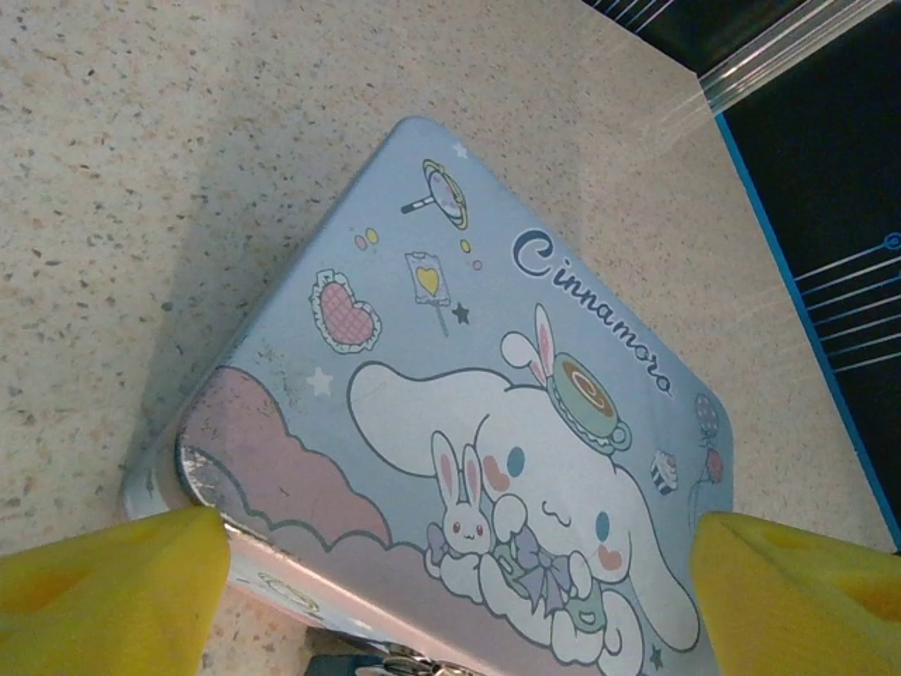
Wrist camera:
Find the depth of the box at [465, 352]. 5.4 in
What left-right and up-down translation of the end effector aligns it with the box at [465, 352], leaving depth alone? Right by 0.1 in, then up by 0.3 in
